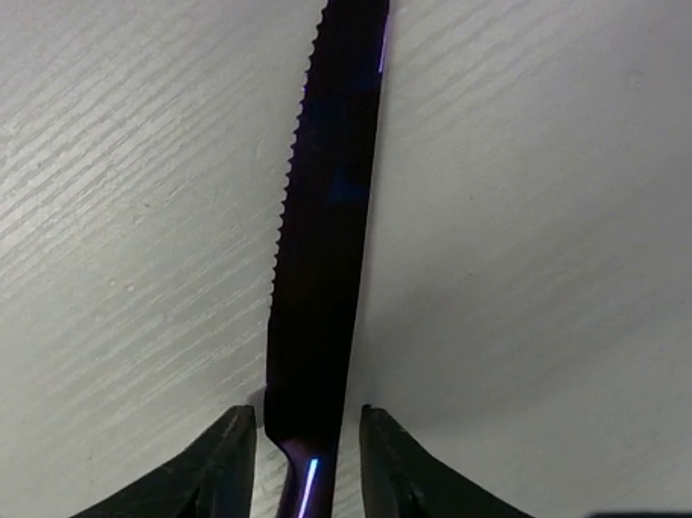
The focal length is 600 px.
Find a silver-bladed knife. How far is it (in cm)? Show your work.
Position in the image: (329, 189)
Edges: (269, 333), (351, 342)
Size in pixels = √((351 − 269)² + (342 − 333)²) = 82 px
Real size ≈ 1.9 cm
Distance = focal length × real size ÷ size in pixels = 600 × 1.9 ÷ 82 = 13.9 cm
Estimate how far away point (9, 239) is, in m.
0.141
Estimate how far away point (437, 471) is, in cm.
9.5
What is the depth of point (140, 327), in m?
0.146
